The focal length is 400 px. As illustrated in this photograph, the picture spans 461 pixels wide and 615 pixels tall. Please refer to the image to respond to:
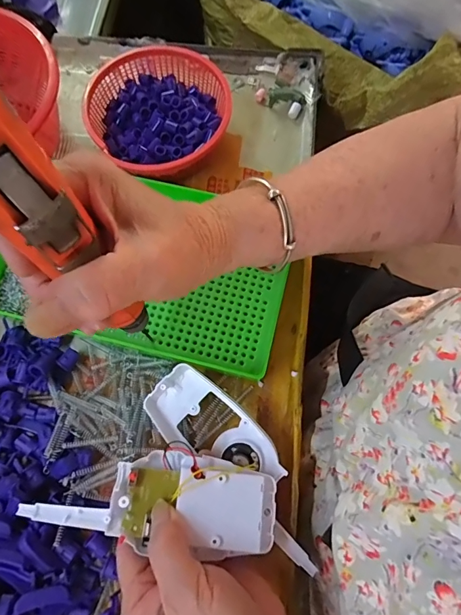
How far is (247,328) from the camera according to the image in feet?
1.104

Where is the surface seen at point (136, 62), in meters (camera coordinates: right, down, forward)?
(-0.094, -0.243, 0.394)

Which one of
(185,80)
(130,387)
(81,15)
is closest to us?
(130,387)

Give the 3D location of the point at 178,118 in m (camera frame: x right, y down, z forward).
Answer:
(-0.048, -0.177, 0.371)

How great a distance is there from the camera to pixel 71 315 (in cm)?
15.9

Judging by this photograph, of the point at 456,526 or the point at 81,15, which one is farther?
the point at 81,15

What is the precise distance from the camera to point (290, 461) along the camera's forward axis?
0.995 ft

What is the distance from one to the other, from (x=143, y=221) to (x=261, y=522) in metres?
0.208

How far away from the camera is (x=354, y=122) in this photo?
0.475 m

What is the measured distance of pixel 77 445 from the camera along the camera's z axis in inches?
11.77

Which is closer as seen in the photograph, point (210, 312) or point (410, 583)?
point (410, 583)

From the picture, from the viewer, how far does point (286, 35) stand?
47.5cm

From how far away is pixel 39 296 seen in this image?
0.156 metres

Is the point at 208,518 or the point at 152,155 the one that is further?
the point at 152,155

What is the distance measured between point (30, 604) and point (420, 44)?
0.689 meters

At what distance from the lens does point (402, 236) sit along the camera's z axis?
27.8 cm

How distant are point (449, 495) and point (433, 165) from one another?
20.2 centimetres

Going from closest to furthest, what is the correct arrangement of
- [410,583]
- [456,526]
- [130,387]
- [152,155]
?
[456,526] → [410,583] → [130,387] → [152,155]

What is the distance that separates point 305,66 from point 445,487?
0.423 meters

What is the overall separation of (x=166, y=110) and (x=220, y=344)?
0.750 feet

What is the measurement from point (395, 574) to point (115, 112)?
1.396ft

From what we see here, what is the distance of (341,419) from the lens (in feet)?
0.902

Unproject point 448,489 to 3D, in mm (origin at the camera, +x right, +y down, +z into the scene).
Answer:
(100, 83, 183)
